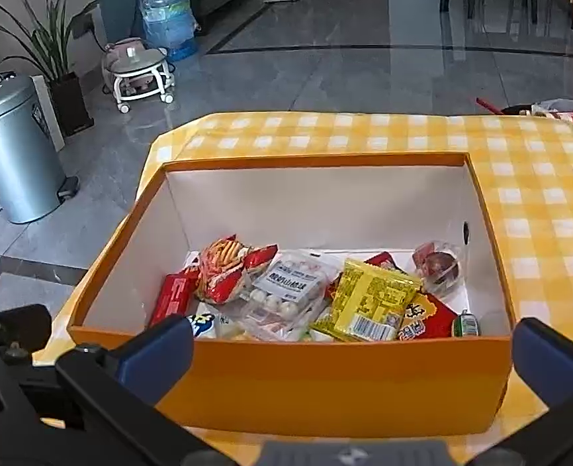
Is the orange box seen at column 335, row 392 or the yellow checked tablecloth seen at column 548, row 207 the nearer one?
The orange box.
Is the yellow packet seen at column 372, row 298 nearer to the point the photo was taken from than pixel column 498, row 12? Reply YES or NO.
YES.
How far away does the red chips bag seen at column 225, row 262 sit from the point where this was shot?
Approximately 44.8 cm.
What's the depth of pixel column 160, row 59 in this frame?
Approximately 193.5 cm.
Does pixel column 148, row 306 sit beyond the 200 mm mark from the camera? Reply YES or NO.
YES.
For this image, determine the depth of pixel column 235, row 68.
Approximately 221.7 cm.
